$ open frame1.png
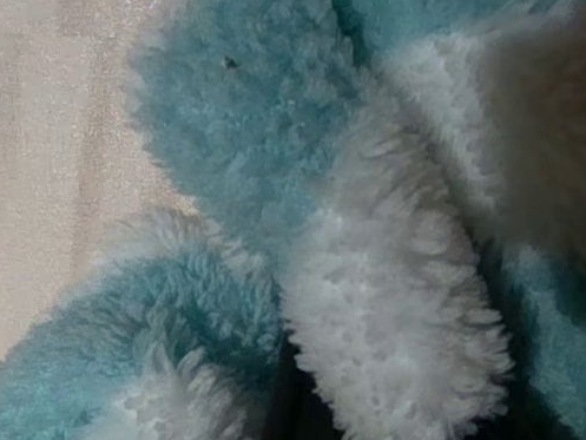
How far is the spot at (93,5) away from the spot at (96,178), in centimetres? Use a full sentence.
distance from the spot at (93,5) to the spot at (96,178) is roughly 3.8cm
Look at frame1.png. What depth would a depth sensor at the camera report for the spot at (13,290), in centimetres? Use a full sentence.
The photo places the spot at (13,290) at a depth of 18.6cm.
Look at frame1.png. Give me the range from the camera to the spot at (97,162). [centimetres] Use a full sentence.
The spot at (97,162) lies at roughly 17.7cm from the camera.
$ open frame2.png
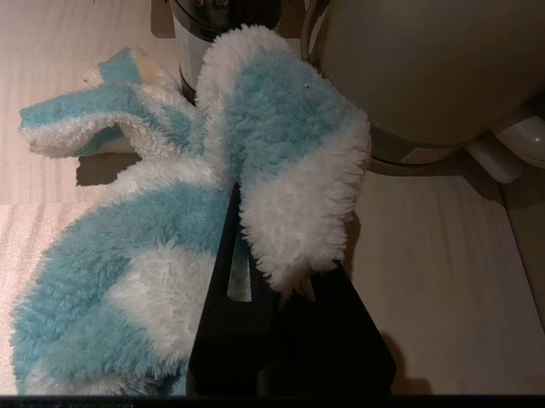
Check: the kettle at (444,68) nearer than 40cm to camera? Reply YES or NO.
YES
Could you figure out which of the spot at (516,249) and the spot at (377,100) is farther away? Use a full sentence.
Of the pair the spot at (516,249) and the spot at (377,100), the one farther out is the spot at (516,249).
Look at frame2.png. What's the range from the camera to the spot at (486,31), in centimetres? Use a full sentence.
Seen from the camera, the spot at (486,31) lies at a depth of 17.5cm.
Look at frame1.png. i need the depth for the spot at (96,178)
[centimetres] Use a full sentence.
The spot at (96,178) appears at a camera distance of 17.7cm.
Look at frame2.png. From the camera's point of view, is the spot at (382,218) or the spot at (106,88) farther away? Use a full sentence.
Between the spot at (382,218) and the spot at (106,88), the one that lies farther from the camera is the spot at (382,218).
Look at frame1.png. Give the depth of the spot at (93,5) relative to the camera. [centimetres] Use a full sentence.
The z-distance from the camera to the spot at (93,5) is 17.3cm.
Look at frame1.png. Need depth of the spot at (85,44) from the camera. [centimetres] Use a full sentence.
Measured from the camera, the spot at (85,44) is 17.4cm away.
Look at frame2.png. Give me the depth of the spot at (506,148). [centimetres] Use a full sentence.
The z-distance from the camera to the spot at (506,148) is 25.3cm.
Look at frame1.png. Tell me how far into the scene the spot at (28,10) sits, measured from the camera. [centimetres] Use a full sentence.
The spot at (28,10) is at a depth of 17.7cm.
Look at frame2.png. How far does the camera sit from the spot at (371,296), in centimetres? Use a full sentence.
The camera is separated from the spot at (371,296) by 25.9cm.
